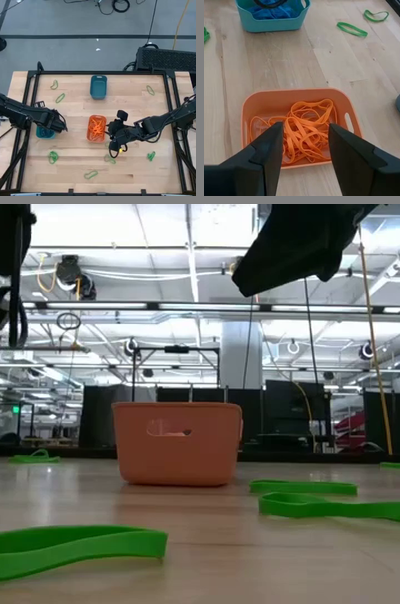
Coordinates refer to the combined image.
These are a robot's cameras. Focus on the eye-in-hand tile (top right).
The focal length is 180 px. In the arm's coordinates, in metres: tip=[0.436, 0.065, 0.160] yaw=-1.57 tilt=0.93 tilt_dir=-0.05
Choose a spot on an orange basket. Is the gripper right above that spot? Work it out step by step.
Orange basket: at (246, 117)
Where the gripper would land: (290, 174)
Gap right in the picture: about -0.063 m
Gap up in the picture: about 0.065 m
Picture right, in the arm's axes = (cos(yaw), sin(yaw)) = (cos(-1.57), sin(-1.57)) = (0.001, -1.000)
Picture up, in the arm's axes = (-sin(yaw), cos(yaw)) = (1.000, 0.001)
Move = gap right * picture right + gap up * picture up = -0.063 * (0.001, -1.000) + 0.065 * (1.000, 0.001) = (0.065, 0.063) m
New position = tip + move = (0.436, 0.065) + (0.065, 0.063) = (0.501, 0.128) m
Length of the move = sqrt(0.065^2 + 0.063^2) = 0.091 m
Lined up (within 0.02 m)? 0.091 >= 0.02, so no
